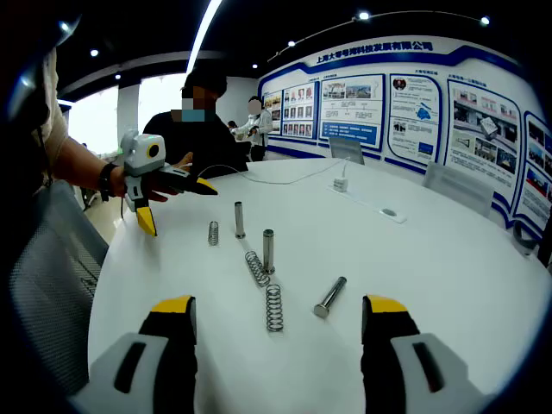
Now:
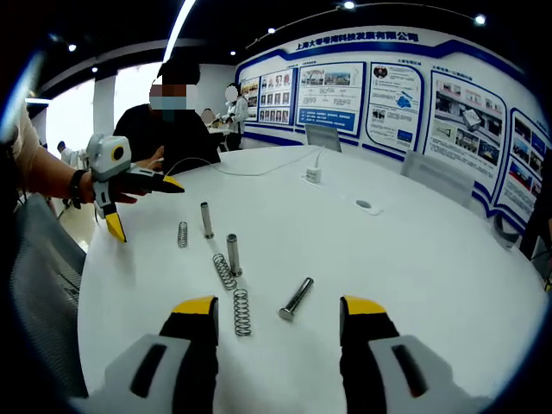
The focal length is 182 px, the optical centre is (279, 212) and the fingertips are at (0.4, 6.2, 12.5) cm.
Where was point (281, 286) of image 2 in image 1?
[314, 284]
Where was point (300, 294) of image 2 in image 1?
[335, 292]
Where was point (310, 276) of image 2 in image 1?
[343, 276]
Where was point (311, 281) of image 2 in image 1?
[344, 280]
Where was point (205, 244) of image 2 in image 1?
[236, 243]
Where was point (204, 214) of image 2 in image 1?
[238, 213]
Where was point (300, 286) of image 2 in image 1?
[334, 285]
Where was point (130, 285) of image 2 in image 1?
[155, 278]
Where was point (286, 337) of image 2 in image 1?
[318, 333]
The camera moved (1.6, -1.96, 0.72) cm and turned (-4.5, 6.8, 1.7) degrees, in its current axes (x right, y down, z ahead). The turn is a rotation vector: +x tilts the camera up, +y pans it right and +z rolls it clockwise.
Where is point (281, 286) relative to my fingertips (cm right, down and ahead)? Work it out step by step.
Same point in image 1: (314, 284)
Lens distortion: small
With the camera's turn undone = (314, 284) rotated by (4.5, -6.8, -1.7) degrees = (293, 266)
Shift in y = 266 - 286 = -20 px
Pixels from centre = 266 - 212 = 54 px
Depth = (focal length * move down - pixels from centre * move ahead) / shift = (182 * (-1.96) - 54 * 0.72) / (-20) = (-356.72 - 38.88) / (-20) = -395.6 / (-20) = 19.8 cm
Right of the camera: about 0.3 cm
Down from the camera: about 8.6 cm
Offset = (right, down, depth) - fingertips = (0.3, 8.6, 19.8) - (0.4, 6.2, 12.5) = (-0.1, 2.4, 7.3) cm
Would the fingertips close on that exact spot? no
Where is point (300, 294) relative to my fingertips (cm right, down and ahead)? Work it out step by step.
Same point in image 1: (335, 292)
Lens distortion: small
With the camera's turn undone = (335, 292) rotated by (4.5, -6.8, -1.7) degrees = (313, 272)
Shift in y = 272 - 294 = -22 px
Pixels from centre = 272 - 212 = 60 px
Depth = (focal length * move down - pixels from centre * move ahead) / shift = (182 * (-1.96) - 60 * 0.72) / (-22) = (-356.72 - 43.2) / (-22) = -399.92 / (-22) = 18.2 cm
Right of the camera: about 2.3 cm
Down from the camera: about 8.9 cm
Offset = (right, down, depth) - fingertips = (2.3, 8.9, 18.2) - (0.4, 6.2, 12.5) = (1.9, 2.7, 5.7) cm
Would the fingertips close on that exact spot? no
